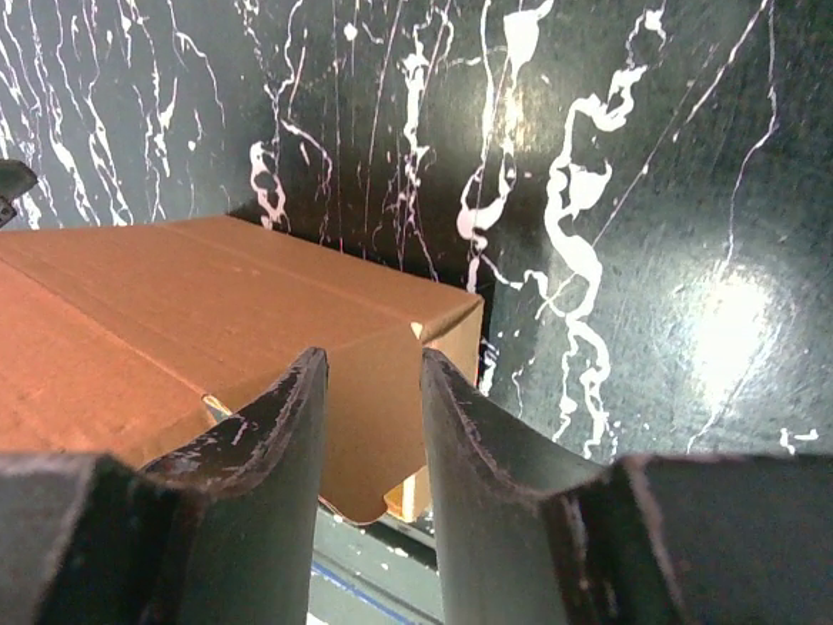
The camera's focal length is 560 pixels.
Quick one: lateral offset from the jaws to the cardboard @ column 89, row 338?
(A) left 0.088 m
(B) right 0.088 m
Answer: A
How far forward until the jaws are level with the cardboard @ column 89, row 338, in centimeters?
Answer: 1.7 cm.
